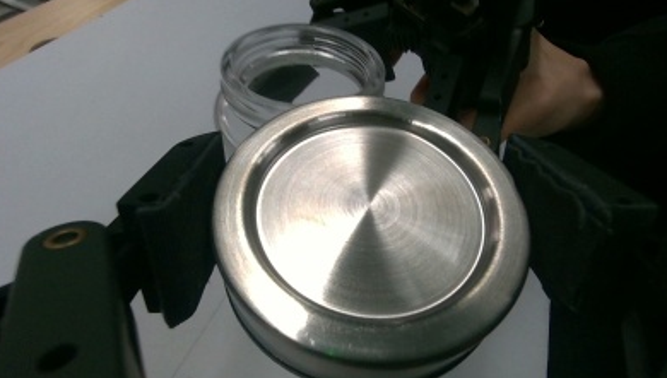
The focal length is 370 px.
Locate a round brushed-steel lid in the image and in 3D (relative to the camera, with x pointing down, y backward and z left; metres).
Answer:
(366,235), at (0.010, -0.080, -0.007)

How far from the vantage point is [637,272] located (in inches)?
2.69

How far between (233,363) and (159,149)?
0.587ft

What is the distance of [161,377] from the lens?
0.204 metres

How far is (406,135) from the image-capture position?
9.2cm

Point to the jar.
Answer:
(298, 67)

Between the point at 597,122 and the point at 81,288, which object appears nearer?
the point at 81,288

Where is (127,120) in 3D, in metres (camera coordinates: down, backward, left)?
(-0.058, -0.316, 0.174)

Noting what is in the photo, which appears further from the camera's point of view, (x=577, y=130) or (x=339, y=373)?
(x=577, y=130)

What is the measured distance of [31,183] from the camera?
0.882ft

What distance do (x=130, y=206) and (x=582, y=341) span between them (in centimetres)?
27.1

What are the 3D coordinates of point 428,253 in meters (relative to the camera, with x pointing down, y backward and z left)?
(0.014, -0.078, -0.020)

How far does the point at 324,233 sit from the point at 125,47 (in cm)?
39.2

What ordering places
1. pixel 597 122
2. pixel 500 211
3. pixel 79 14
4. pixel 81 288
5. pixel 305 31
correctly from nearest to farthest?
pixel 81 288 < pixel 500 211 < pixel 305 31 < pixel 597 122 < pixel 79 14

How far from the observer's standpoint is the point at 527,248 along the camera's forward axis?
78 millimetres

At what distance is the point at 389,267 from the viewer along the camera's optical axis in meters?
0.076

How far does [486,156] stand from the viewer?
89 millimetres

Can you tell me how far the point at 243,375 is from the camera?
0.208 m

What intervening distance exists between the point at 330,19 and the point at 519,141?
0.413ft
